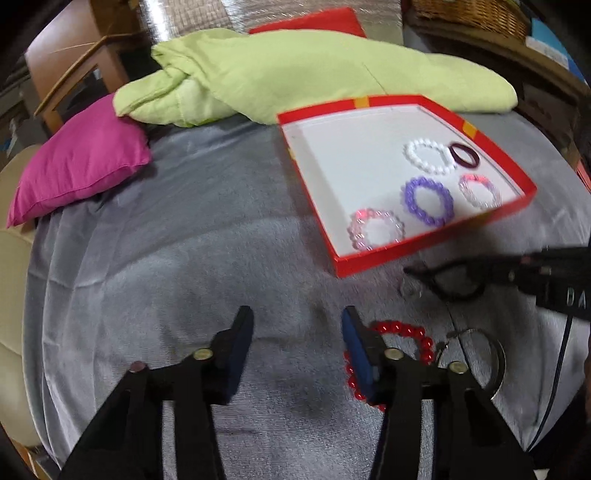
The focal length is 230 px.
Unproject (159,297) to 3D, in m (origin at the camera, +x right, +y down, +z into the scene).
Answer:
(-0.134, 0.043, 0.191)

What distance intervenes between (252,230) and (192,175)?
18.2 cm

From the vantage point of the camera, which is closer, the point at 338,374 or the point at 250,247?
the point at 338,374

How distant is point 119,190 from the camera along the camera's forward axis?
0.356m

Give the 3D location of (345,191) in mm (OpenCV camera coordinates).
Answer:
(50, -62, 216)

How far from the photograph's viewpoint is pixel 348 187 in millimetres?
219

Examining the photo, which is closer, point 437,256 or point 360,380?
point 360,380

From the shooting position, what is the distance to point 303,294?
0.169 meters

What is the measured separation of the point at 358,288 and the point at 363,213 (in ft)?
0.224

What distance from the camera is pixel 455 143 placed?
0.724 ft

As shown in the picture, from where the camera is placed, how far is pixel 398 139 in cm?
25.0

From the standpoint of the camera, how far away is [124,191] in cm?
35.3

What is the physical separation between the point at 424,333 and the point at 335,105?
331 millimetres

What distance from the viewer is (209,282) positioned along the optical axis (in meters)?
0.189

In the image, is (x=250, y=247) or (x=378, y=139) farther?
(x=378, y=139)

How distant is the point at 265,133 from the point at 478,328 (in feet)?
1.226

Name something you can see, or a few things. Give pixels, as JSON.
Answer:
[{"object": "metal ring", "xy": [495, 358]}]

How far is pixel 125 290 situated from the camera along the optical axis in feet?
0.677
